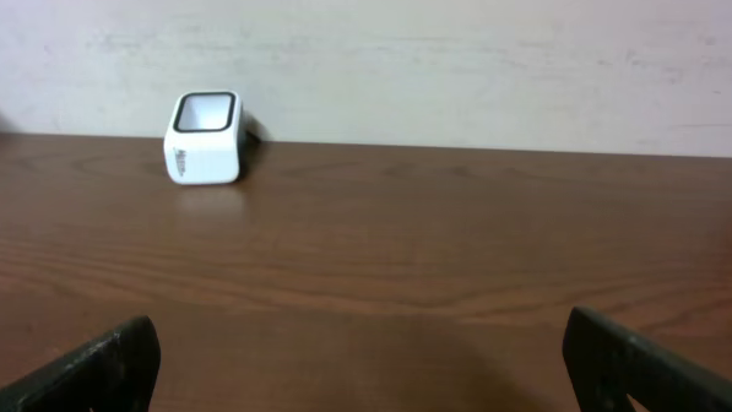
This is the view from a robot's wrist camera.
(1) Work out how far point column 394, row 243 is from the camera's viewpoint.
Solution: 40 cm.
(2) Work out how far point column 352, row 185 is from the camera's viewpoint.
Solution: 50 cm.
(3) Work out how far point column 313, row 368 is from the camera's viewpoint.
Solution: 28 cm.
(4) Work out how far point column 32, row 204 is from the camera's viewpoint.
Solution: 46 cm.
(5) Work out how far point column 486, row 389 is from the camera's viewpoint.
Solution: 27 cm.
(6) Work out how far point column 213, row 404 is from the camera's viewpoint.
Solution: 25 cm.
